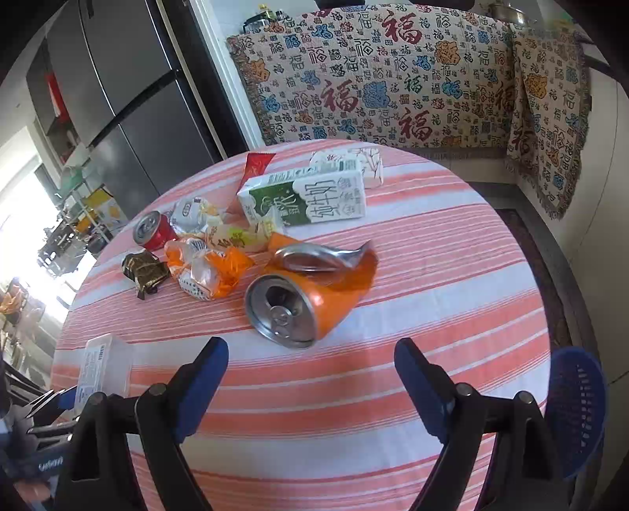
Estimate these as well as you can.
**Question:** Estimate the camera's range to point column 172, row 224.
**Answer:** 22.6cm.

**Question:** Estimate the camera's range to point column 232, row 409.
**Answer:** 11.8cm.

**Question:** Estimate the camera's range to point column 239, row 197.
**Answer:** 19.9cm.

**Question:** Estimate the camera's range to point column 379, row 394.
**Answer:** 10.7cm.

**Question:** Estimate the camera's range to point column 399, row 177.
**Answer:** 23.6cm.

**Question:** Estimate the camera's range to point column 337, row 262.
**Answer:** 13.0cm.

